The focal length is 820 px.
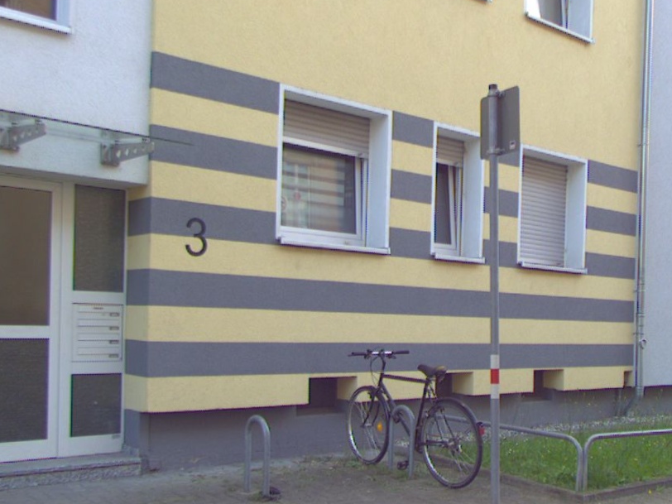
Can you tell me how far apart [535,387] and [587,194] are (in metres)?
2.41

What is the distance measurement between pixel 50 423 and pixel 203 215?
1.98 m

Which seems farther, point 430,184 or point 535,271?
point 535,271

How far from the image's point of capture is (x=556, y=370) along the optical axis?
9.87 meters

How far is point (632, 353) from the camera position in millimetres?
10487

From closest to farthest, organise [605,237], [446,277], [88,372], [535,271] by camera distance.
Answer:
[88,372] → [446,277] → [535,271] → [605,237]

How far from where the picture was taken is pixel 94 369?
22.4 ft

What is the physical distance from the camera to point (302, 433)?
7.65 meters

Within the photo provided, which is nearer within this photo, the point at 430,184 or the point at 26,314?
the point at 26,314

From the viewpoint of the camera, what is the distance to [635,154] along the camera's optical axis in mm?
10714

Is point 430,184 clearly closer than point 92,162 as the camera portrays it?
No

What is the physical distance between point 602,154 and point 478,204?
2.30m

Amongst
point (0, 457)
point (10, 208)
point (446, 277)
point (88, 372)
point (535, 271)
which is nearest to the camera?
point (0, 457)

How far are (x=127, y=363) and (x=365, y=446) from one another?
2177 mm

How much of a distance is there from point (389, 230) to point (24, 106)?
3461mm

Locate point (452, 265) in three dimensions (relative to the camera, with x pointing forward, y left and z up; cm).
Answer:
(860, -123, -13)

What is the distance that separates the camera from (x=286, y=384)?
7397 mm

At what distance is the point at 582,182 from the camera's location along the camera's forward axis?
10137 mm

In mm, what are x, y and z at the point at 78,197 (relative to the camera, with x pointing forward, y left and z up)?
(6911, 2059, 412)

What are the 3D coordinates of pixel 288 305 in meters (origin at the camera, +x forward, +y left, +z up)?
(7.42, 0.42, -0.47)

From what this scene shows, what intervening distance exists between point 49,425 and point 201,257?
174 cm

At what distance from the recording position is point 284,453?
7.49 meters

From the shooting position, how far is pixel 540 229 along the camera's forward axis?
32.6 ft
